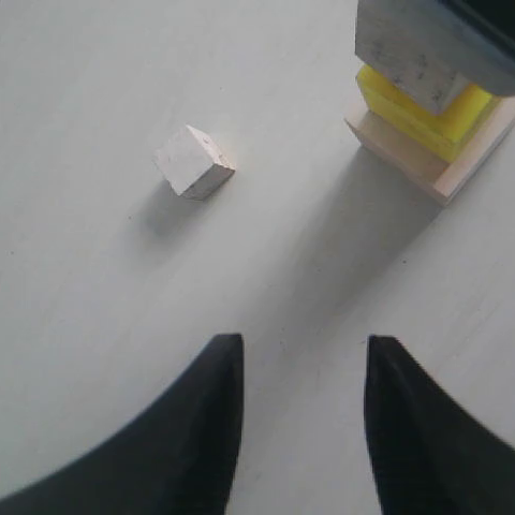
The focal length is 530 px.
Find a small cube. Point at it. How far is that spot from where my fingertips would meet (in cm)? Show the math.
Where the fingertips would meet: at (311, 374), depth ≈ 12.0 cm
Small cube: at (192, 163), depth ≈ 39.3 cm
Ahead = object depth - fingertip depth = 39.3 - 12.0 = 27.3 cm
Right of the fingertips ≈ -8.4 cm
Down from the fingertips ≈ -8.4 cm
Distance = √(ahead² + right² + down²) = √(27.3² + (-8.4)² + (-8.4)²) = 29.8 cm
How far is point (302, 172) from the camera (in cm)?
41.4
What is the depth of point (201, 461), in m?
0.09
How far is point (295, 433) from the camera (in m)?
0.41
